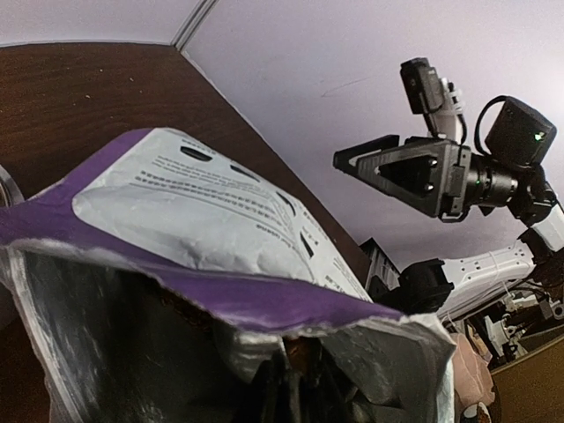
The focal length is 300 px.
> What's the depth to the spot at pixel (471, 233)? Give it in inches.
about 24.1 inches
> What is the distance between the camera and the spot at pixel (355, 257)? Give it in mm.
about 610 millimetres
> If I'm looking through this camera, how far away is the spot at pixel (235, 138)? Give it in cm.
about 55.0 centimetres
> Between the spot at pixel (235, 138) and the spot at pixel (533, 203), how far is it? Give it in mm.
about 497 millimetres
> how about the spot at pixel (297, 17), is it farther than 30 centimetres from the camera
yes
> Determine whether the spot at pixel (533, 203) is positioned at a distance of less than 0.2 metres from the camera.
no
